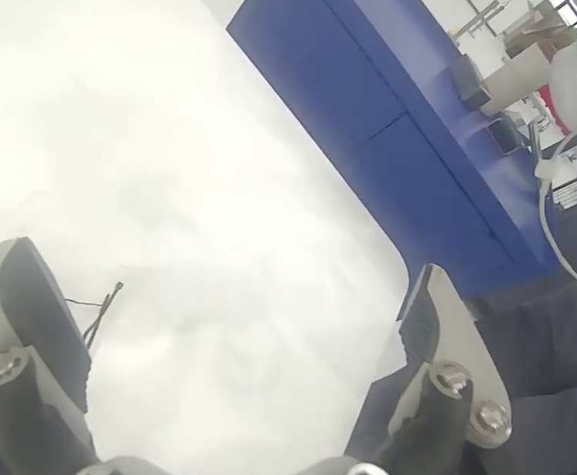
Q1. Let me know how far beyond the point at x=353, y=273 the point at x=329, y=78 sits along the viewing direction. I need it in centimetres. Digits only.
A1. 11.4

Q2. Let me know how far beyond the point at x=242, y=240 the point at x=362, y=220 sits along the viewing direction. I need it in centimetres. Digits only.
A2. 17.9

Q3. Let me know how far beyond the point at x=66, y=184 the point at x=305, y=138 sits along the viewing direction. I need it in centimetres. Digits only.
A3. 27.9

